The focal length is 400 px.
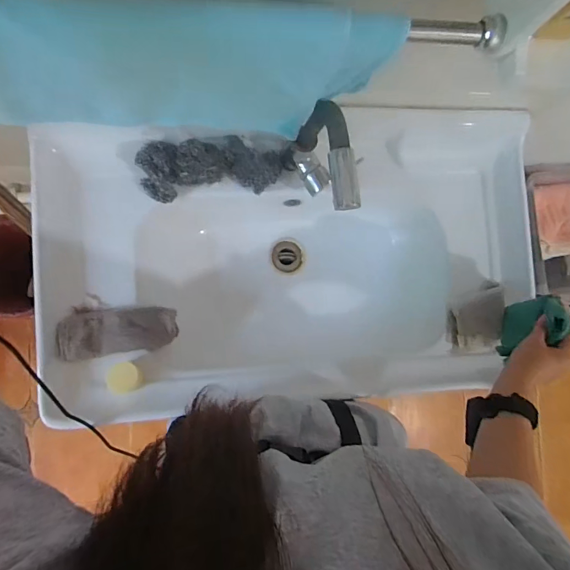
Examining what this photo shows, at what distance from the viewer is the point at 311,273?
79.3 centimetres

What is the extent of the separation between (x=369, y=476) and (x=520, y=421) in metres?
0.277

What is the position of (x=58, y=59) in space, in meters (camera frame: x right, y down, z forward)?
(-0.199, -0.198, 0.354)

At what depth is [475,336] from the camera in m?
0.697

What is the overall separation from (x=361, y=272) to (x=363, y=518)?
53.8cm

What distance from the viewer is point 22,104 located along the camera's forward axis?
1.266 ft

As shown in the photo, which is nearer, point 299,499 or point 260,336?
point 299,499

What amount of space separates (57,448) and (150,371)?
76.9cm

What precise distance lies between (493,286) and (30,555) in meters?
0.710

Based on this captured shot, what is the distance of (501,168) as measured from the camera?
27.91 inches

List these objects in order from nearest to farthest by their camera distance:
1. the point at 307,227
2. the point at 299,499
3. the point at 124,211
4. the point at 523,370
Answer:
the point at 299,499 → the point at 523,370 → the point at 124,211 → the point at 307,227

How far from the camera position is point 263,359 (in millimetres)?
660

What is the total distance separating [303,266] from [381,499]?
21.54 inches

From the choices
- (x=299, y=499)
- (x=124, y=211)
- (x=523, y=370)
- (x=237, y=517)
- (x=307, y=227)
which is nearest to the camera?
(x=237, y=517)

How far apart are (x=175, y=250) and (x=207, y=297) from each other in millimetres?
97

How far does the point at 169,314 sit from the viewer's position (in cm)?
62.7

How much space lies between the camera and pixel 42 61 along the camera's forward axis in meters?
0.351

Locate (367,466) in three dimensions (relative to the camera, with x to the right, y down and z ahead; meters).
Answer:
(0.067, 0.147, 0.326)

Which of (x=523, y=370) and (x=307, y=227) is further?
(x=307, y=227)

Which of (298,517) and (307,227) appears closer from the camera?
(298,517)

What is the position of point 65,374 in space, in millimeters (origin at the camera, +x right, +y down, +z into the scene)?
(-314, 128, 570)

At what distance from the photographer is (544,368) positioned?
22.02 inches

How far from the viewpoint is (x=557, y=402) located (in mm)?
1448
